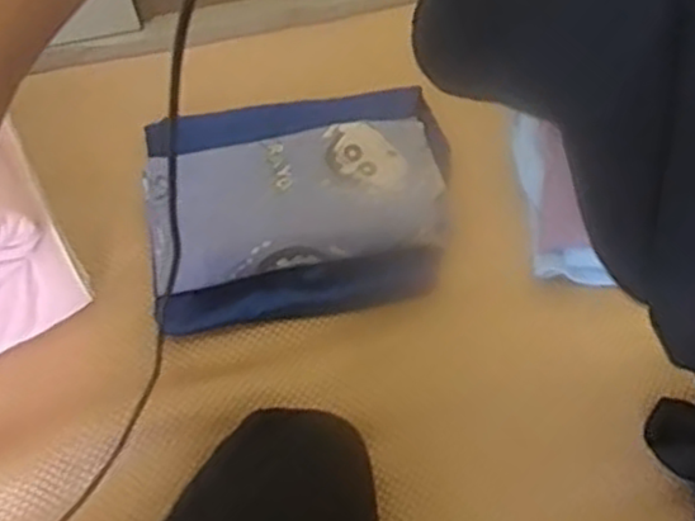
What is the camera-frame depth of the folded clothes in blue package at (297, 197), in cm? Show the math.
Opposite edges: (149, 230), (445, 189)
True size across the view ≈ 31.9 cm
Apparent size = √((445 − 149)² + (230 − 189)²) = 299 px
Focal length ≈ 860 px
Distance from the camera = focal length × true size / apparent size = 860 × 31.9 / 299 = 91.8 cm
